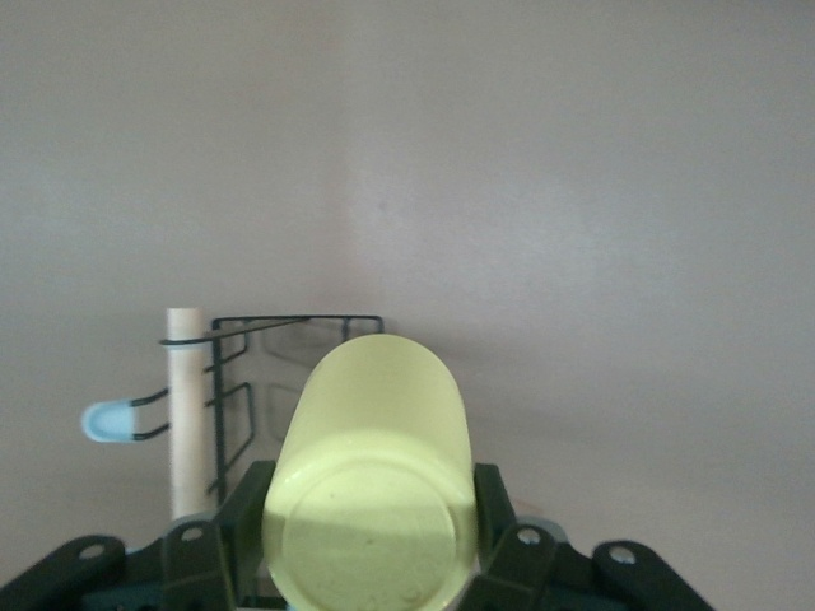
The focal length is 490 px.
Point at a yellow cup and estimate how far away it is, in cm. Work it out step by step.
Pixel: (369, 516)
Edges: (275, 472), (471, 472)
Apparent span = 471 - 275 = 196 px
Real span: about 5.3 cm
Depth = focal length * real span / apparent span = 490 * 5.3 / 196 = 13.2 cm
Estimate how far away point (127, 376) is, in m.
0.392
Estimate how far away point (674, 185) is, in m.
0.359
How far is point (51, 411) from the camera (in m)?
0.398
